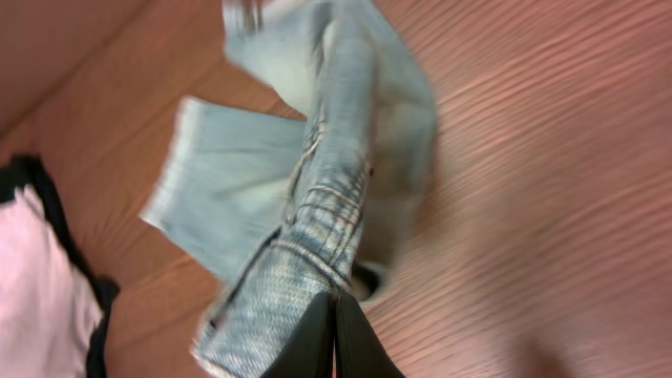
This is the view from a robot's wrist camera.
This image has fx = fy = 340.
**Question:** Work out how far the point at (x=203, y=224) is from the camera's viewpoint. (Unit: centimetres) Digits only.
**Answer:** 47.5

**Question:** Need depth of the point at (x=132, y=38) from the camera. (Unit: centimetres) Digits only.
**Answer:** 52.9

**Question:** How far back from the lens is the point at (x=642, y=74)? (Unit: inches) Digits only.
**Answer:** 12.5

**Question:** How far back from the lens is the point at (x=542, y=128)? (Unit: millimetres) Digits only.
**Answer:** 344

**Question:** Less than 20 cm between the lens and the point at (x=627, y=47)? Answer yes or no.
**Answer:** No

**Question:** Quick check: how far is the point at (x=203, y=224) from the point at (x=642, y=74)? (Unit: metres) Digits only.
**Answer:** 0.522

